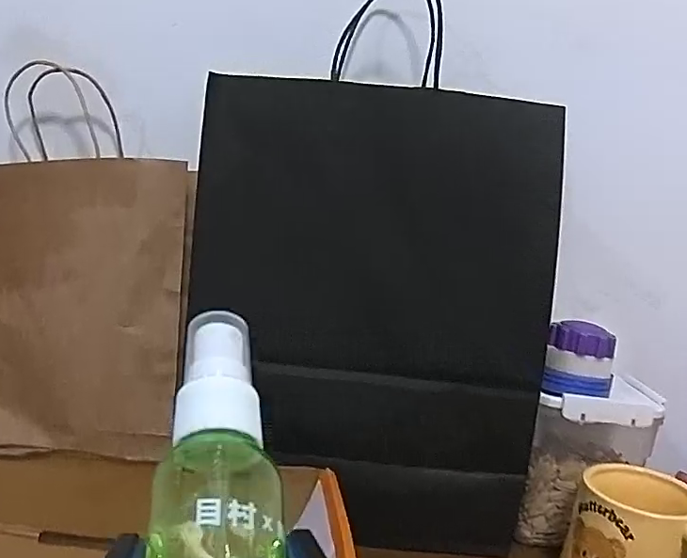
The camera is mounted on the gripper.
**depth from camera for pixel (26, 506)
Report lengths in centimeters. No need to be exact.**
Close to 41 centimeters.

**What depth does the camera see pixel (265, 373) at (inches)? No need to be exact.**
That's 18 inches.

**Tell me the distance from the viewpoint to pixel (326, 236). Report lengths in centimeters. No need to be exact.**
46 centimeters from the camera.

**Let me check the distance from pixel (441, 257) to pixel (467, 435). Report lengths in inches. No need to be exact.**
The distance is about 5 inches.

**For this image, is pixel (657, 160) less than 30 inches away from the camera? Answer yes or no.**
yes

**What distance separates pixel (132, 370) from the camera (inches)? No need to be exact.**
20 inches.

